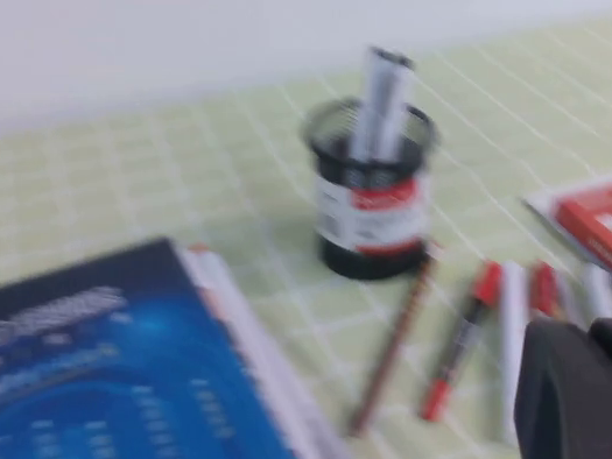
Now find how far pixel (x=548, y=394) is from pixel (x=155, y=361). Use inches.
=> 12.6 inches
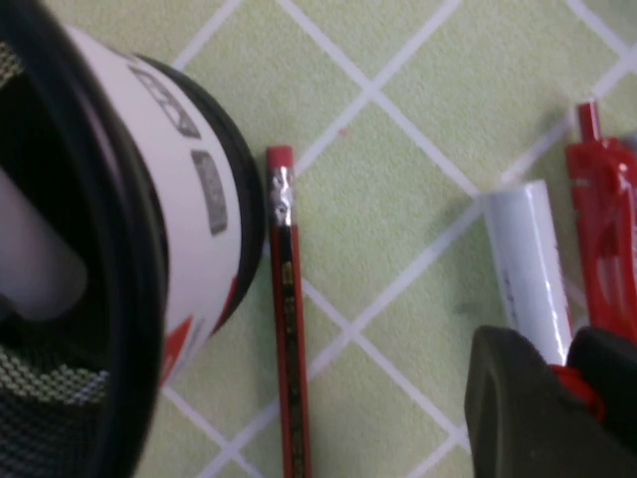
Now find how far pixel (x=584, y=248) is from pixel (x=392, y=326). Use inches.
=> 2.0 inches
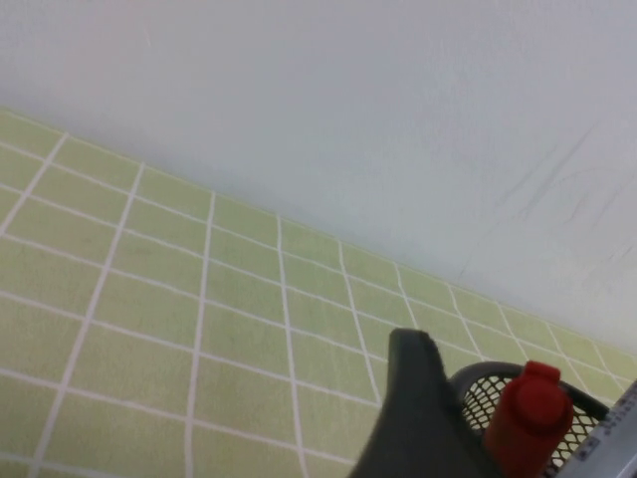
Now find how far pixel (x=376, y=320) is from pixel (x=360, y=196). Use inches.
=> 4.0 inches
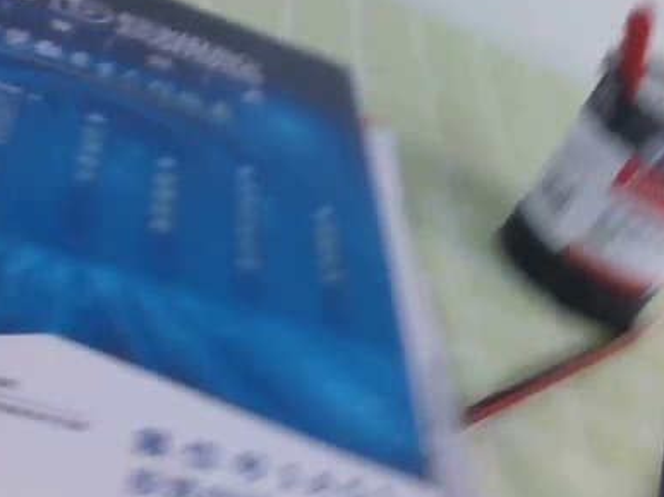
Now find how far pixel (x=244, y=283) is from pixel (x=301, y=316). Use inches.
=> 0.8 inches
